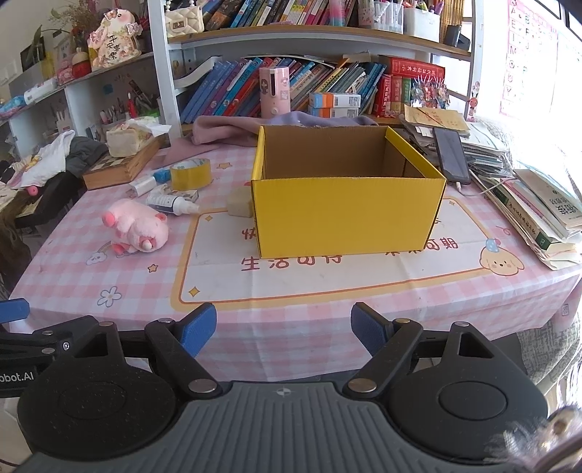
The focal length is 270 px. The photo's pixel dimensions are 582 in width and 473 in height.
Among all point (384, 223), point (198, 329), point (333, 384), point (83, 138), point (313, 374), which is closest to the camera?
point (333, 384)

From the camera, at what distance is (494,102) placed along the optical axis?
0.856 metres

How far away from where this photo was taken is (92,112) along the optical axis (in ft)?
2.541

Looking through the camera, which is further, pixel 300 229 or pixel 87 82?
pixel 87 82

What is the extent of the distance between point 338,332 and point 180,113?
0.770 meters

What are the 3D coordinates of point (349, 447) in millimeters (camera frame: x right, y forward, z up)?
(12, 38, -37)

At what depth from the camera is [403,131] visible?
0.730 meters

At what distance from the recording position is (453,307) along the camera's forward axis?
0.292 meters

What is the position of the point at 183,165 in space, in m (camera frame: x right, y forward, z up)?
(-0.208, 0.530, 0.161)

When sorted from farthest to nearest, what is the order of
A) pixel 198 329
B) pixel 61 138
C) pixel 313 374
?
1. pixel 61 138
2. pixel 313 374
3. pixel 198 329

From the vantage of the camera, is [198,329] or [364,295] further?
[364,295]

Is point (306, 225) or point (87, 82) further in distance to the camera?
point (87, 82)

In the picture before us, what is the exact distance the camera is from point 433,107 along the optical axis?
69.3 cm

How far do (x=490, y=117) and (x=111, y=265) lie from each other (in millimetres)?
1505

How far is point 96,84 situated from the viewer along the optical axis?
2.480 feet

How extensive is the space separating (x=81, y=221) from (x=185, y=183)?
251 mm

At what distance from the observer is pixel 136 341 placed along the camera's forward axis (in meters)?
0.080

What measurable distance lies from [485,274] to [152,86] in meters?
1.130

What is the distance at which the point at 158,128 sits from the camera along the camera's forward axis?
1.842ft

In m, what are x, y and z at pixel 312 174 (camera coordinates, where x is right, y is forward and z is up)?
(0.058, 0.511, 0.130)

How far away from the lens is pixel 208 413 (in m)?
0.047

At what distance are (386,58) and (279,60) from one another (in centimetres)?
35.5

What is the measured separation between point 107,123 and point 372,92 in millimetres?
930
